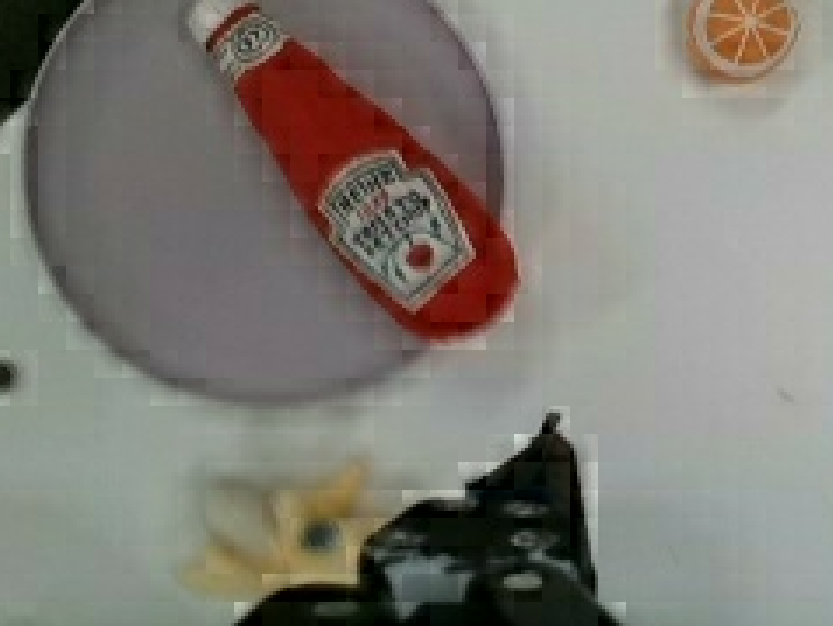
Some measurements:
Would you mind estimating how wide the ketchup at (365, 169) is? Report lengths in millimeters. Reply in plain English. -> A grasp on the ketchup at (365, 169) requires a jaw opening of about 57 mm.
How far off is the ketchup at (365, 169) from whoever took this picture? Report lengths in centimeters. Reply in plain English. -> Looking through the camera, the ketchup at (365, 169) is about 49.3 cm away.
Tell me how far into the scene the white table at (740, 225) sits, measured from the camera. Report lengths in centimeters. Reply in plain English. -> The camera sees the white table at (740, 225) at a depth of 55.3 cm.
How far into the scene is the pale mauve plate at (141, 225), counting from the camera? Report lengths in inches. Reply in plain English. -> The distance between the lens and the pale mauve plate at (141, 225) is 21.0 in.
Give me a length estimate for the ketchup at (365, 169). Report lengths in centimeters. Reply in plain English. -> From one end to the other, the ketchup at (365, 169) is roughly 20.5 cm.
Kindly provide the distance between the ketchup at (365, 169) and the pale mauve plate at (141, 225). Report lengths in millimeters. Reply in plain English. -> Straight-line distance, the ketchup at (365, 169) to the pale mauve plate at (141, 225): 124 mm.
